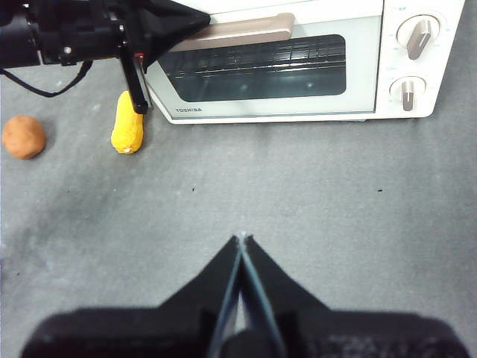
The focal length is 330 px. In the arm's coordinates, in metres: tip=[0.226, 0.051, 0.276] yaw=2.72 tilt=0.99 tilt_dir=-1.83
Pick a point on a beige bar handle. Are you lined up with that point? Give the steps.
Beige bar handle: at (276, 27)
Where the gripper would land if lowered vertically: (301, 344)
Offset right in the image ≈ 0.013 m (measured in the arm's xy plane; from this camera angle, the point appears left of the landing spot)
Offset up in the image ≈ 0.242 m
Image right, in the arm's axes = (cos(yaw), sin(yaw)) = (cos(2.72), sin(2.72)) = (-0.912, 0.409)
Image up, in the arm's axes = (-sin(yaw), cos(yaw)) = (-0.409, -0.912)
Move = offset right · image right + offset up · image up = 0.013 · (-0.912, 0.409) + 0.242 · (-0.409, -0.912) = (-0.111, -0.215) m
New position = tip + move = (0.226, 0.051) + (-0.111, -0.215) = (0.115, -0.164) m
Distance to move = √((-0.111)² + (-0.215)²) = 0.242 m
Lined up (within 0.02 m)? 0.242 ≥ 0.02, so no
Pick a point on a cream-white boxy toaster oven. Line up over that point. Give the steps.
Cream-white boxy toaster oven: at (386, 76)
Where the gripper would land if lowered vertically: (301, 344)
Offset right in the image ≈ 0.122 m
Offset up in the image ≈ 0.248 m
Image right, in the arm's axes = (cos(yaw), sin(yaw)) = (cos(2.72), sin(2.72)) = (-0.912, 0.409)
Image up, in the arm's axes = (-sin(yaw), cos(yaw)) = (-0.409, -0.912)
Move = offset right · image right + offset up · image up = 0.122 · (-0.912, 0.409) + 0.248 · (-0.409, -0.912) = (-0.213, -0.176) m
New position = tip + move = (0.226, 0.051) + (-0.213, -0.176) = (0.013, -0.125) m
Distance to move = √((-0.213)² + (-0.176)²) = 0.276 m
Lined up before moving (within 0.02 m)? 0.276 ≥ 0.02, so no
